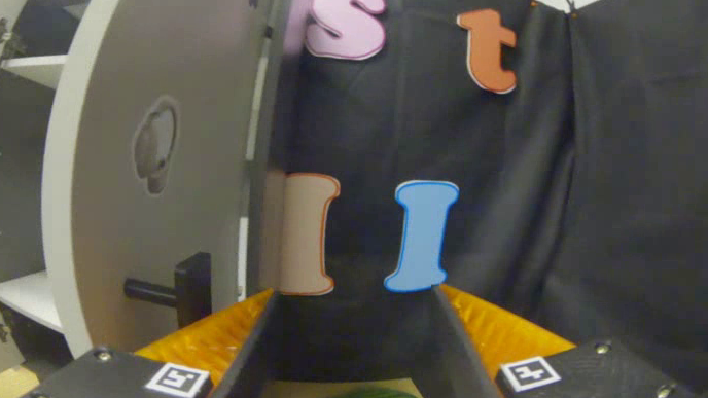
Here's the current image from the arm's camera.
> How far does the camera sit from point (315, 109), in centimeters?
64.0 cm
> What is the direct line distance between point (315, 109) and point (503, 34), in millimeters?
554 mm
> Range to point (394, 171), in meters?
0.689 m
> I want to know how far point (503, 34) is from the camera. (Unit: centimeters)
70.0 cm
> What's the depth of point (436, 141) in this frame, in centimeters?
69.6 cm
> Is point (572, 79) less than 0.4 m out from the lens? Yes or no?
No
